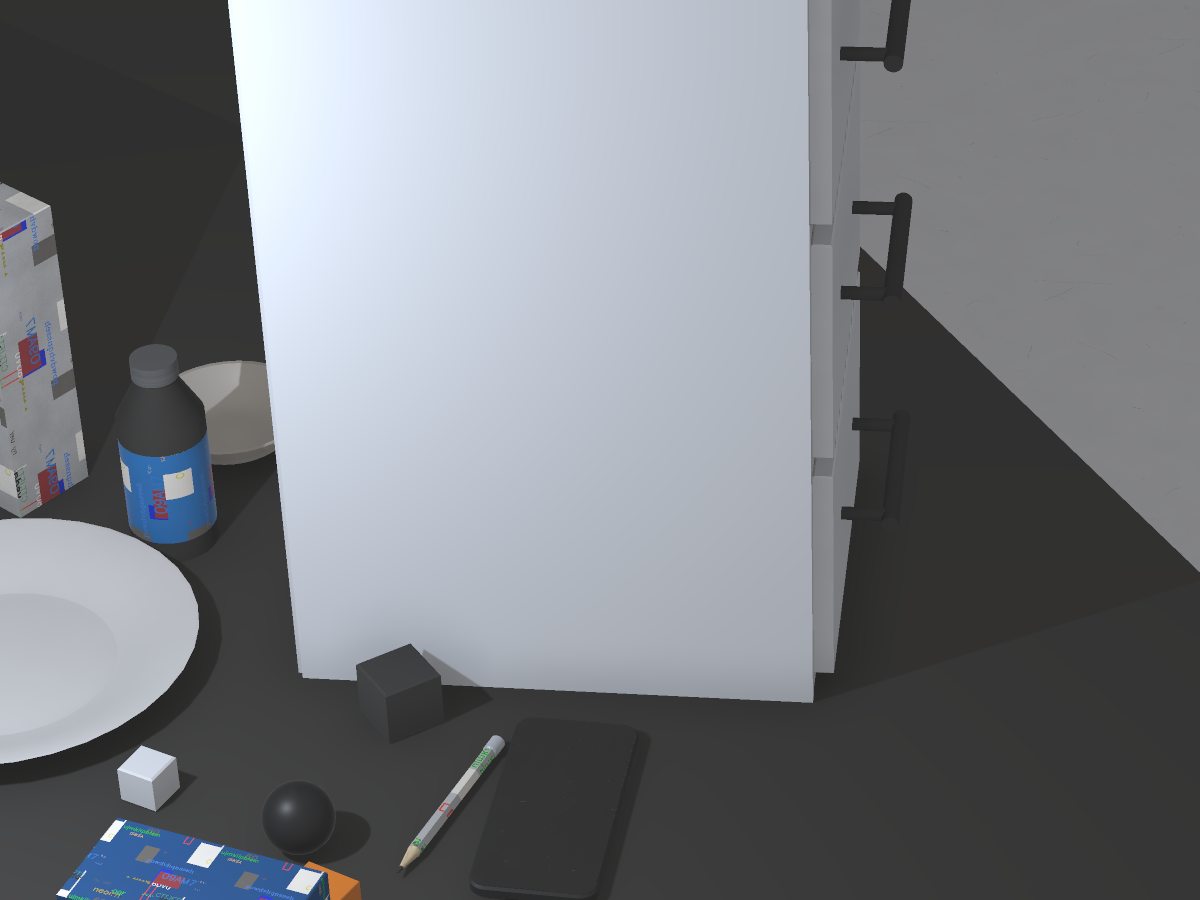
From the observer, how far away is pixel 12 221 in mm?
2394

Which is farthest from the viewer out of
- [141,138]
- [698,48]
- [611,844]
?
[141,138]

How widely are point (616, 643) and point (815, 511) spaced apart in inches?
5.97

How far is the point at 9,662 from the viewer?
2363 mm

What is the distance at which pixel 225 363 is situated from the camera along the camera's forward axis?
2.585 metres

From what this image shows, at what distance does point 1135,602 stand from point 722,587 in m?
0.282

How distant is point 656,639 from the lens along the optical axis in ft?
7.528

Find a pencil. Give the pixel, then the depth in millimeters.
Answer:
[452, 800], 2233 millimeters

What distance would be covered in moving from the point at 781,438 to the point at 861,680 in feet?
0.653

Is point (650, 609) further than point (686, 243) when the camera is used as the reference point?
Yes

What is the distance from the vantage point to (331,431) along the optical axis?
223.6 centimetres

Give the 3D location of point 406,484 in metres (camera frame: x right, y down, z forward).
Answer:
(-0.113, 0.020, 2.251)

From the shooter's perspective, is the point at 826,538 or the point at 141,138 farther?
the point at 141,138

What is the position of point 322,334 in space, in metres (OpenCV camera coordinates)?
(-0.159, -0.066, 2.197)

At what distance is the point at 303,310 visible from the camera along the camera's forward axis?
7.183 feet

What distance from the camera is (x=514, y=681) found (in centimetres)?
232.7

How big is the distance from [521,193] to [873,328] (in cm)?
56.6

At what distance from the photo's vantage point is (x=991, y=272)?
3808 mm
